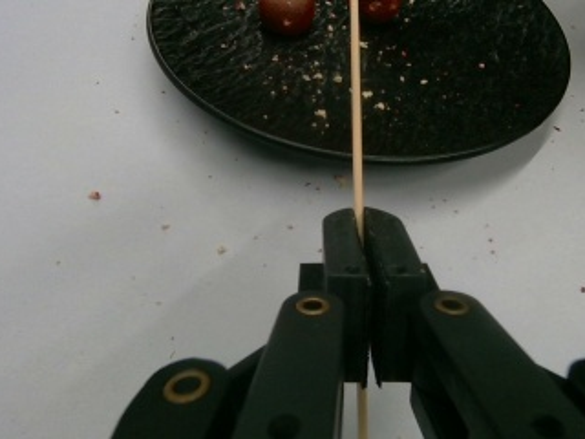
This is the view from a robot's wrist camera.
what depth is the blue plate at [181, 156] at I don't see a blue plate.
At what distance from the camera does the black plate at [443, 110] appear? Around 17.3 centimetres.
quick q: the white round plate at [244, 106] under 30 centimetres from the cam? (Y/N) I'd need a view that shows the white round plate, and this one doesn't.
